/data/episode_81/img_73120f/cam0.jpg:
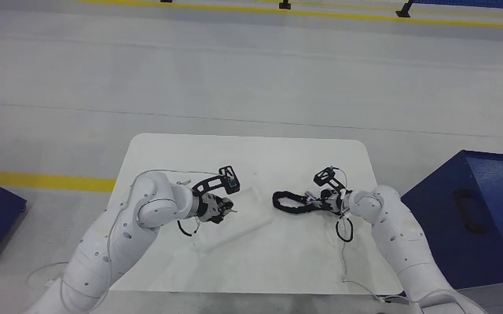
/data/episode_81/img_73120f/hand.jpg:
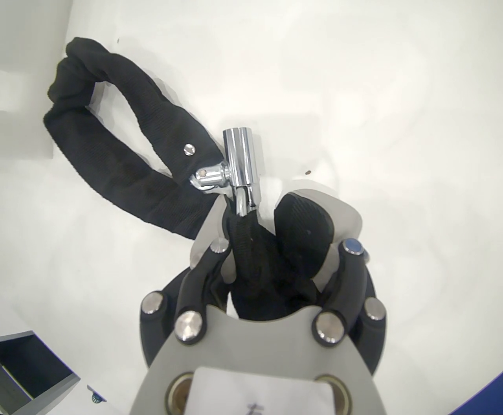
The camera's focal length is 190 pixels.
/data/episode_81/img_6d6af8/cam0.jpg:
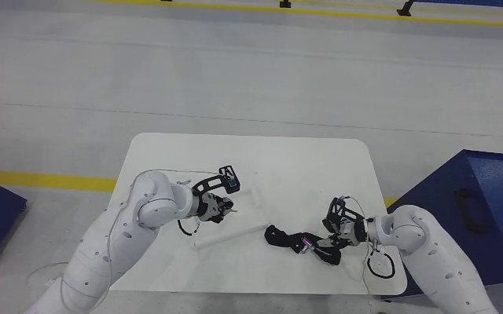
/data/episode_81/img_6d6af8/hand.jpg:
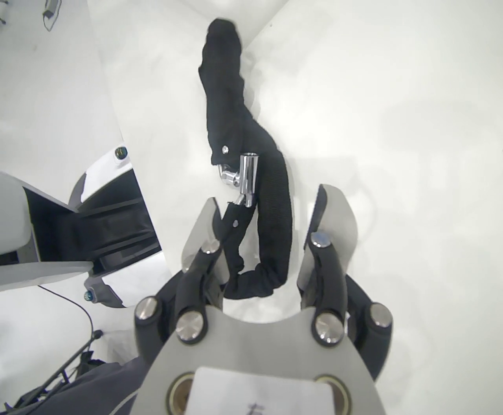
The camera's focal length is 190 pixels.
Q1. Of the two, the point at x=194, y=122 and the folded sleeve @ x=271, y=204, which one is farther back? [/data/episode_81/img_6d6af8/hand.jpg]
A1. The point at x=194, y=122 is deeper.

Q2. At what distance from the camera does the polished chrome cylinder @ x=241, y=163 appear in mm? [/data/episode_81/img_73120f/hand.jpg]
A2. Somewhere near 104 millimeters.

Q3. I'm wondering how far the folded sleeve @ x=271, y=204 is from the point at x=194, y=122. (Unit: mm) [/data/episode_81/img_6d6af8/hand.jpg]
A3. 135 millimeters

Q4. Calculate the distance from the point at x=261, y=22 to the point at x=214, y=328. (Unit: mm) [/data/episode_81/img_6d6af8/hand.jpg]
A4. approx 260 millimeters

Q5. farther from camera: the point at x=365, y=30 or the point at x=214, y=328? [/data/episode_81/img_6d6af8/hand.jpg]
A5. The point at x=365, y=30, by depth.

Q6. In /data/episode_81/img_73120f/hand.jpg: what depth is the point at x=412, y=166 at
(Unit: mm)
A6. Maybe 99 millimeters.

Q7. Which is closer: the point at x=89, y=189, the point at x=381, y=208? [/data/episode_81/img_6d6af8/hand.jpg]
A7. The point at x=381, y=208 is nearer the lens.

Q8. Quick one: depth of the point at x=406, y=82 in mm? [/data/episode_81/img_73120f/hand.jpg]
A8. It's roughly 93 millimeters from the lens.

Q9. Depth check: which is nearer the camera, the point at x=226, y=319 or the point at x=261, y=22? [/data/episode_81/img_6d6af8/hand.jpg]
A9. Closer: the point at x=226, y=319

